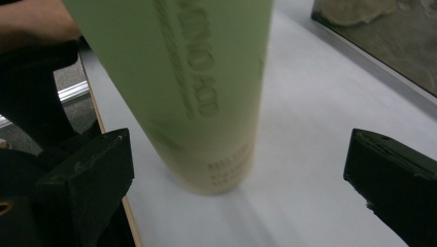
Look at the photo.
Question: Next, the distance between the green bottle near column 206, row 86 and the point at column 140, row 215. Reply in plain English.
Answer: Straight line: 13.9 centimeters.

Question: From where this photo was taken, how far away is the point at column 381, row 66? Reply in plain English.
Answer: It's roughly 25.1 centimeters from the lens.

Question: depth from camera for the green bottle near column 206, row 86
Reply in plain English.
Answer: I'd say 9.3 centimeters.

